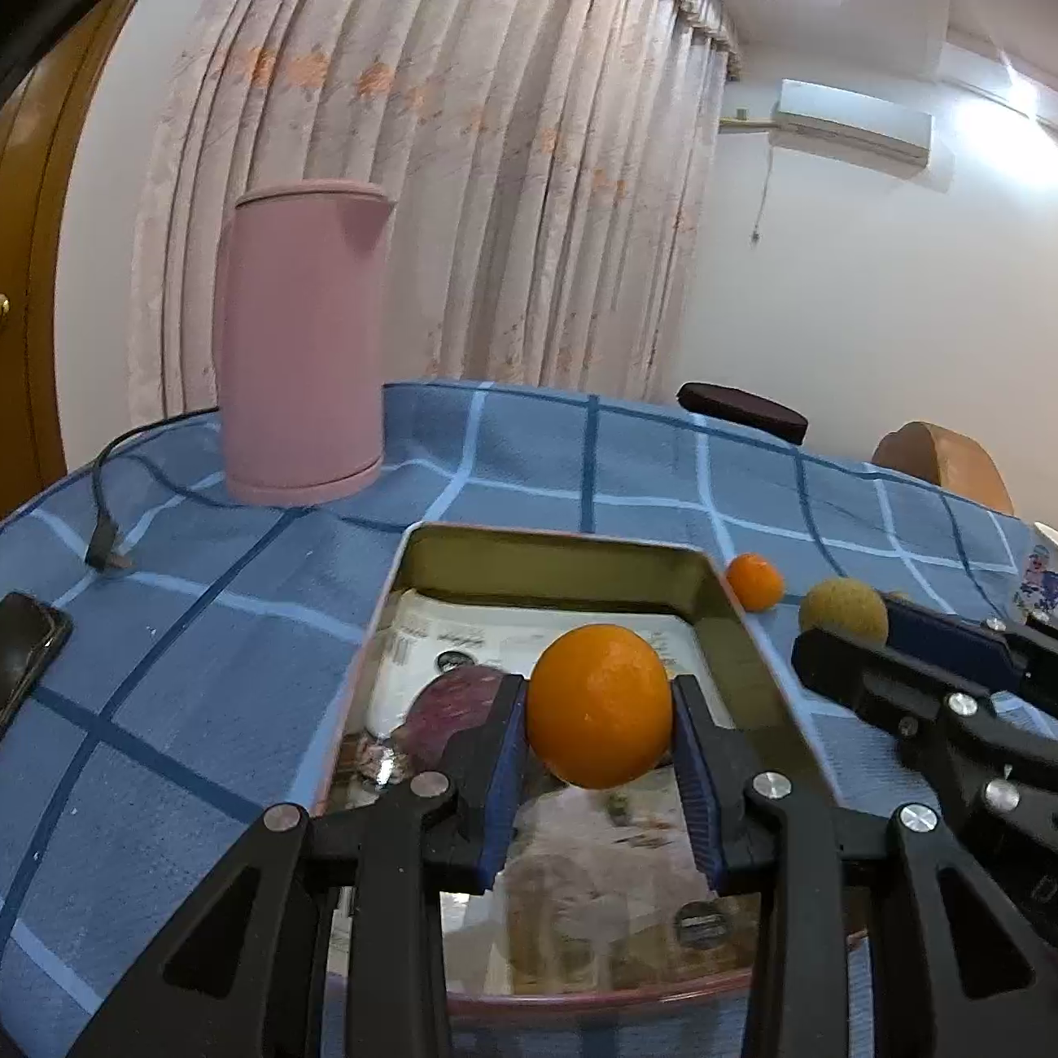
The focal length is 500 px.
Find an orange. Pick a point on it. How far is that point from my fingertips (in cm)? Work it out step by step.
Where the fingertips would meet: at (593, 691), depth ≈ 13.1 cm
Orange: at (600, 688), depth ≈ 10.2 cm
Forward = object depth - fingertip depth = 10.2 - 13.1 = -2.9 cm
Right of the fingertips ≈ 0.1 cm
Down from the fingertips ≈ -0.8 cm
Total distance = sqrt(forward^2 + right^2 + down^2) = sqrt((-2.9)^2 + 0.1^2 + (-0.8)^2) = 3.0 cm
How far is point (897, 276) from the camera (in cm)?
187.1
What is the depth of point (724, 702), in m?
0.21
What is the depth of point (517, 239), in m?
1.19
